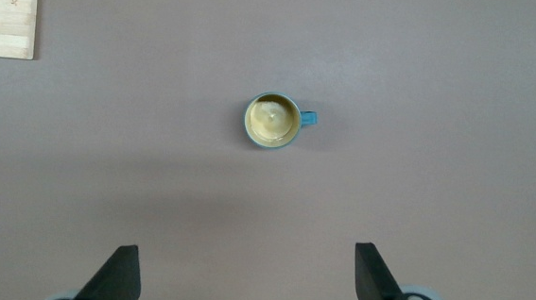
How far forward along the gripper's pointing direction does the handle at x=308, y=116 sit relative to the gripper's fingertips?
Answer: ~436 mm
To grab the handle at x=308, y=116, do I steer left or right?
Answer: right
